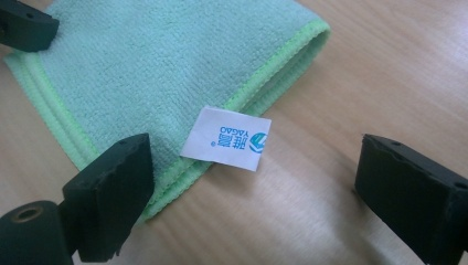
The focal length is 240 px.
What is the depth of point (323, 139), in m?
0.109
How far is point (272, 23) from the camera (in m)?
0.096
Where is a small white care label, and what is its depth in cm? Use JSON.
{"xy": [227, 135], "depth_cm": 8.8}
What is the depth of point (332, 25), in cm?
14.1
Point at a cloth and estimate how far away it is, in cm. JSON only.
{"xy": [145, 60], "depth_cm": 10.4}
